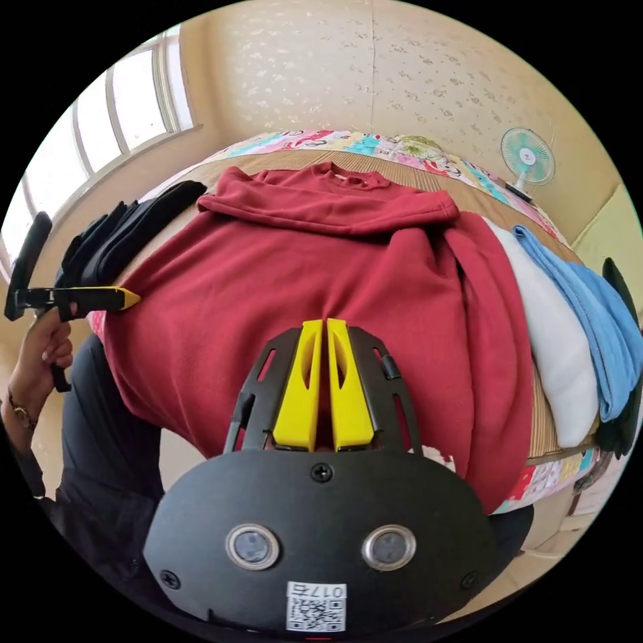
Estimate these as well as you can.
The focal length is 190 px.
(1) Point x=368, y=430 is how far from the camera, in centimetres? Format: JSON
Solution: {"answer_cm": 6.1}
(2) Point x=376, y=437 is how far from the camera, in centimetres? Format: JSON
Solution: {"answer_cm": 6.0}
(3) Point x=386, y=165 is how far from the camera, in centimetres? Format: JSON
Solution: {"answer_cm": 53.4}
(4) Point x=360, y=413 is how far from the camera, in centimetres? Format: JSON
Solution: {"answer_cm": 6.7}
(5) Point x=266, y=493 is how far from the camera, in centimetres? Format: JSON
Solution: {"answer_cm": 3.8}
(6) Point x=364, y=420 is how far from the camera, in centimetres? Format: JSON
Solution: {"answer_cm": 6.4}
